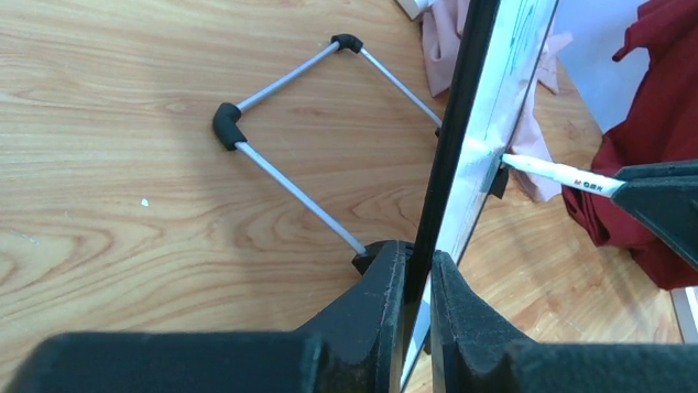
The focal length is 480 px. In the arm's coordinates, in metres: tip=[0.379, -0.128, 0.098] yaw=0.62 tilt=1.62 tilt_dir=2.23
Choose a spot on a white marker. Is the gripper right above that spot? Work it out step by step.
White marker: at (575, 177)
Where the gripper would land: (417, 257)
Offset right in the picture ≈ 0.098 m
Offset up in the picture ≈ 0.094 m
Picture right, in the arm's axes = (cos(yaw), sin(yaw)) = (cos(0.62), sin(0.62)) = (0.814, 0.581)
Picture up, in the arm's axes = (-sin(yaw), cos(yaw)) = (-0.581, 0.814)
Move = offset right · picture right + offset up · picture up = 0.098 · (0.814, 0.581) + 0.094 · (-0.581, 0.814) = (0.025, 0.133) m
Goal = tip + move = (0.379, -0.128) + (0.025, 0.133) = (0.404, 0.005) m
Distance to move = √(0.025² + 0.133²) = 0.135 m
Lined up (within 0.02 m)? 0.135 ≥ 0.02, so no
